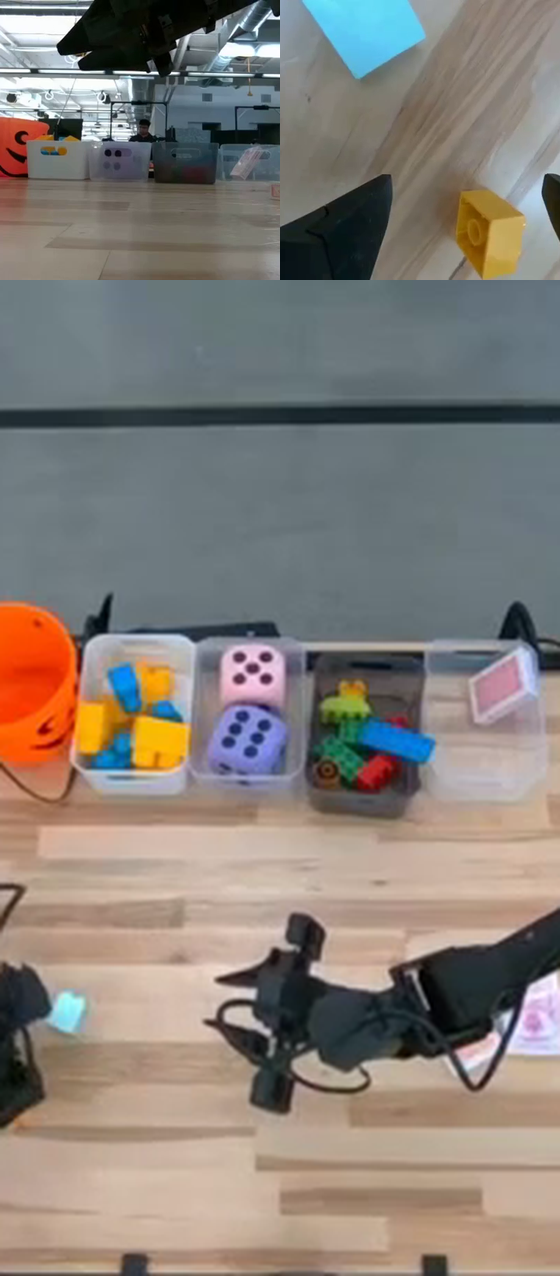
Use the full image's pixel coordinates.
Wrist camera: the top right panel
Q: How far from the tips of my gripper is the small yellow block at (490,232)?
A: My estimate: 25 mm.
